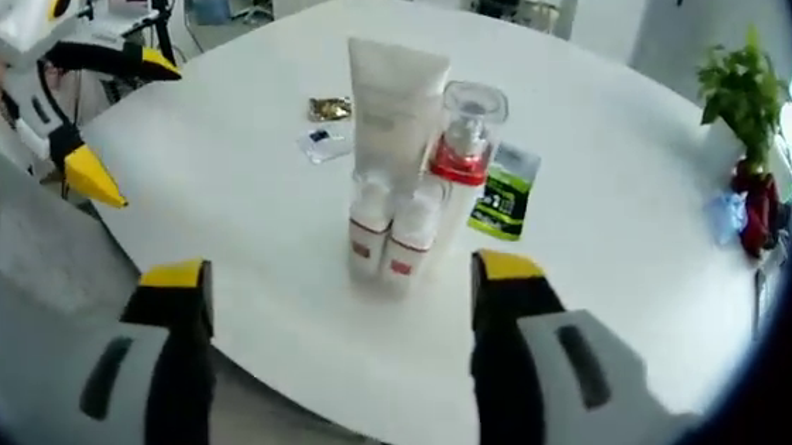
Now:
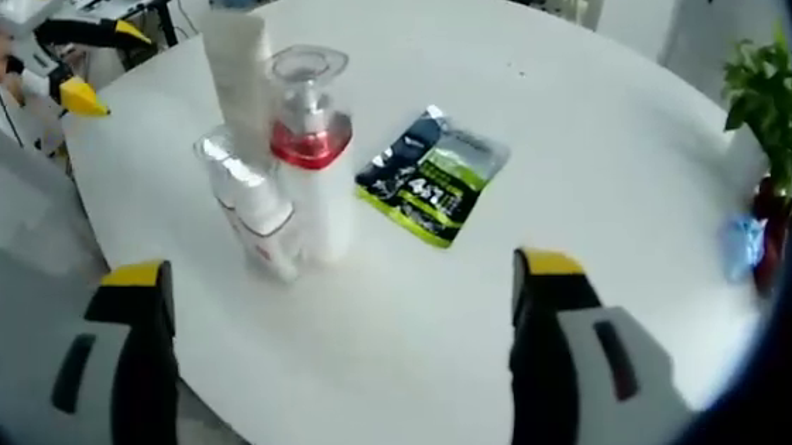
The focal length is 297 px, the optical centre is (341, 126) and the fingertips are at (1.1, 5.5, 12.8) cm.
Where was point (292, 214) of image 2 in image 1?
[439, 229]
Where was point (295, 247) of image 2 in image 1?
[425, 259]
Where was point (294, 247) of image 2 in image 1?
[426, 259]
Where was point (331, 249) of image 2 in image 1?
[444, 257]
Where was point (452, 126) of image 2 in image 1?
[491, 140]
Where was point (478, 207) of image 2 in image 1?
[529, 206]
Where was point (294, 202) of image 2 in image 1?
[440, 219]
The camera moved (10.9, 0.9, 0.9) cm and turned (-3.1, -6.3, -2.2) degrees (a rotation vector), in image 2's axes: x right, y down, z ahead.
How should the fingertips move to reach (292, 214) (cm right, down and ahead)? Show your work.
In image 1: (439, 229)
Lens distortion: small
Corrected for the turn = (439, 229) rotated by (3.1, 6.3, 2.2) degrees = (471, 220)
Parallax in x = 471 - 292 = 179 px
Pixels from centre = 471 - 341 = 130 px
Depth = (focal length * move right - pixels from centre * move ahead) / parallax = (297 * 10.9 - 130 * 0.9) / 179 = (3237.3 - 117) / 179 = 3120.3 / 179 = 17.4 cm
Right of the camera ~ -3.0 cm
Down from the camera ~ 5.3 cm
Offset = (right, down, depth) - fingertips = (-3.0, 5.3, 17.4) - (1.1, 5.5, 12.8) = (-4.1, -0.2, 4.6) cm
Between the fingers? no
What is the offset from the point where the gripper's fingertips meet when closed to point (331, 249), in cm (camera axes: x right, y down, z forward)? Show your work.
In image 1: (444, 257)
Lens distortion: too large to triangulate
Depth by eye ~ 19.8 cm
Right of the camera ~ -0.7 cm
Down from the camera ~ 8.7 cm
Offset = (right, down, depth) - fingertips = (-0.7, 8.7, 19.8) - (1.1, 5.5, 12.8) = (-1.8, 3.2, 7.0) cm
Between the fingers? no
